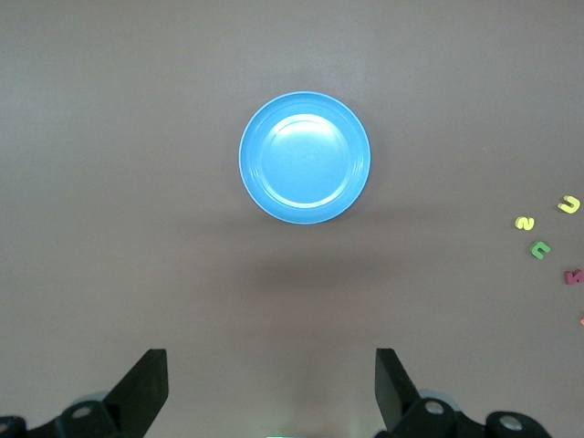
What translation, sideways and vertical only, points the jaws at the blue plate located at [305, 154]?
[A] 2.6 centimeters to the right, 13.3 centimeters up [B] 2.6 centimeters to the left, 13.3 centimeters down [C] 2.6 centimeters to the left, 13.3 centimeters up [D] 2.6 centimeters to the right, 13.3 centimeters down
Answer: A
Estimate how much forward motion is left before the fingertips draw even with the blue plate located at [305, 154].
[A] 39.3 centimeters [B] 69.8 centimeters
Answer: A
